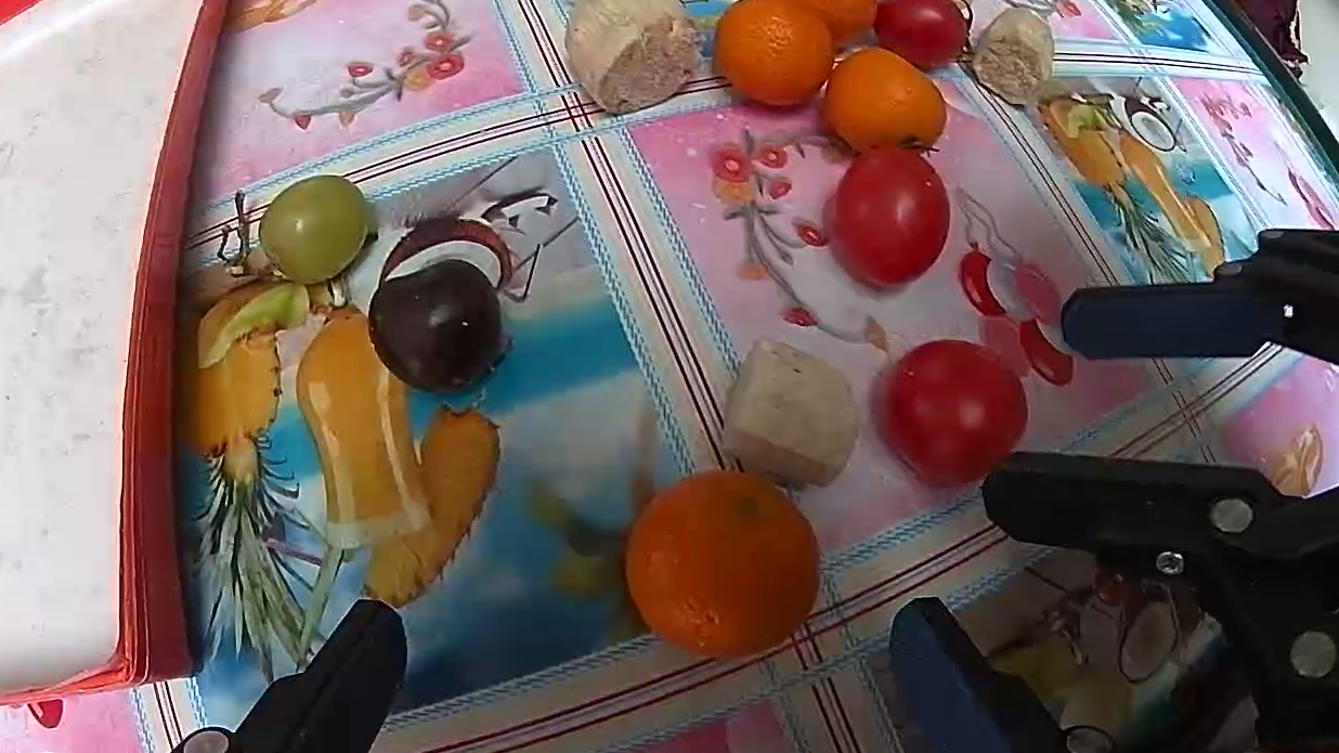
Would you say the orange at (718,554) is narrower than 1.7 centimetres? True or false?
false

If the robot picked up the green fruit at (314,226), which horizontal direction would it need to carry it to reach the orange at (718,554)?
right

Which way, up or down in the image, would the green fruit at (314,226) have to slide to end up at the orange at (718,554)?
down

